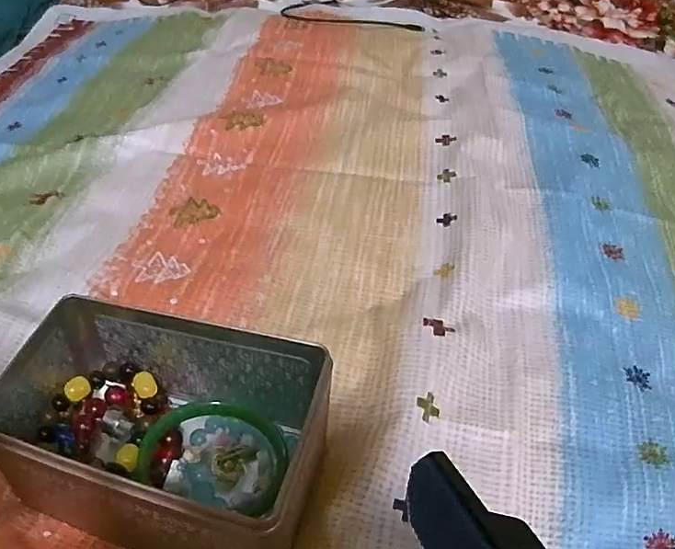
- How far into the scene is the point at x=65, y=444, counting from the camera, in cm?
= 25.8
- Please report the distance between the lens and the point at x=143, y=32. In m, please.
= 0.738
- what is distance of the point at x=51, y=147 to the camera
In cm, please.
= 49.8
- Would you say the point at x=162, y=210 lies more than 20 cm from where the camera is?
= yes
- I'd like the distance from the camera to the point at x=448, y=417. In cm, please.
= 29.6
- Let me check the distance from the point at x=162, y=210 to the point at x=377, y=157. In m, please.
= 0.190
